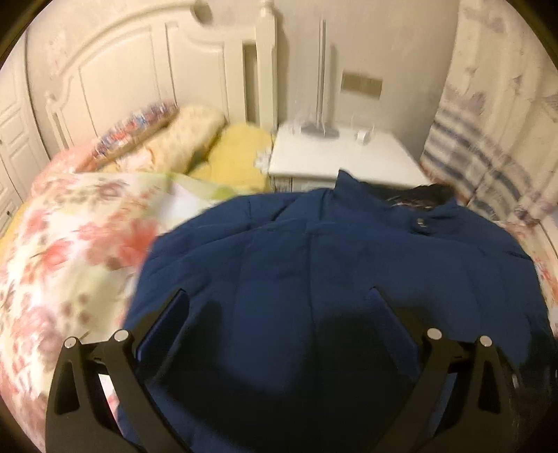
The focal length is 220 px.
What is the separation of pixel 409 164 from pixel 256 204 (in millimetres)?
669

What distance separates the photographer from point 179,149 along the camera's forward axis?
1.880 ft

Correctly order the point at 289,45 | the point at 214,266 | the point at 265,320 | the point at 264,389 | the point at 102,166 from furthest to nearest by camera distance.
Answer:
the point at 289,45
the point at 102,166
the point at 214,266
the point at 265,320
the point at 264,389

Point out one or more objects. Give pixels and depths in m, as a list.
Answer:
- white nightstand (341, 157): 0.644 m
- large navy quilted jacket (331, 265): 0.152 m

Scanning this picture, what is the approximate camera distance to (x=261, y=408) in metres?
0.08

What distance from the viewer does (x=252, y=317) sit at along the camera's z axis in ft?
0.40

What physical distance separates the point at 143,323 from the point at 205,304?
0.06 m

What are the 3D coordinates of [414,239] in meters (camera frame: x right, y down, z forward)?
(0.124, 0.010, 0.168)

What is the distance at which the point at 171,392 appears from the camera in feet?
0.27

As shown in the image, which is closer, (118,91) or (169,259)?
(169,259)

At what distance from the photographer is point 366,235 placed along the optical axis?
0.17 meters

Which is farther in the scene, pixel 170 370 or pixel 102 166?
pixel 102 166

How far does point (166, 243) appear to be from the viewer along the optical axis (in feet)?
0.54

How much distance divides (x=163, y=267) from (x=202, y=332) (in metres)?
0.06

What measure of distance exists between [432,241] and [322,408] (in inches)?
6.79

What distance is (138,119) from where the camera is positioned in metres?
0.56

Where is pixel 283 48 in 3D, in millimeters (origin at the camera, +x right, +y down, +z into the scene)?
(20, -699, 614)

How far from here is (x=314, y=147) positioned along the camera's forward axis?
68.9cm
